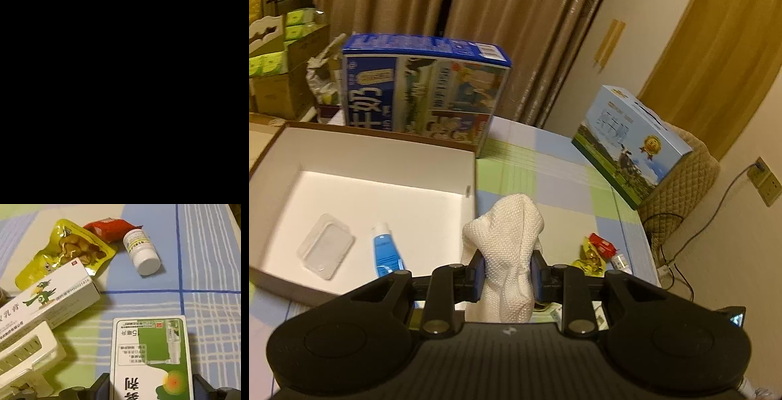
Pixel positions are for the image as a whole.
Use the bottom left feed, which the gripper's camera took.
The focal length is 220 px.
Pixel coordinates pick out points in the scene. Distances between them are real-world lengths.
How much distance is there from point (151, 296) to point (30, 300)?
0.115m

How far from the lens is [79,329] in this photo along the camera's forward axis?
21.1cm

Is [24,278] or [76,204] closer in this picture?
[24,278]

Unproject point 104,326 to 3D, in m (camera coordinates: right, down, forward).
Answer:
(-0.015, 0.023, 0.208)

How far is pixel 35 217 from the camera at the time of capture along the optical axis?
0.338 m

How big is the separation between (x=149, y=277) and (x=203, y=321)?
7.3 cm

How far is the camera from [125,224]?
252 millimetres

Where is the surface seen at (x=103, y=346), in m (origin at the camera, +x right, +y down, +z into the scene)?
(-0.015, 0.039, 0.197)

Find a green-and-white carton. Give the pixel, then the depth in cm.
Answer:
(152, 375), 12.4 cm

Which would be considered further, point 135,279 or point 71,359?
point 135,279

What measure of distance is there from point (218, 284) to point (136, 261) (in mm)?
86

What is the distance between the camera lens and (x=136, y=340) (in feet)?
0.463

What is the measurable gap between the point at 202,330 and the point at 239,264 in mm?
97

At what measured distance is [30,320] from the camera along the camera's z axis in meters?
0.187

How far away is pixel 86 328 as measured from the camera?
0.689ft

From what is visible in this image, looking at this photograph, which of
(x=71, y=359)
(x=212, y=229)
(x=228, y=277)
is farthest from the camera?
(x=212, y=229)

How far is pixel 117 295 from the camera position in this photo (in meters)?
0.225

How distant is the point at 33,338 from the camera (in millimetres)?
177
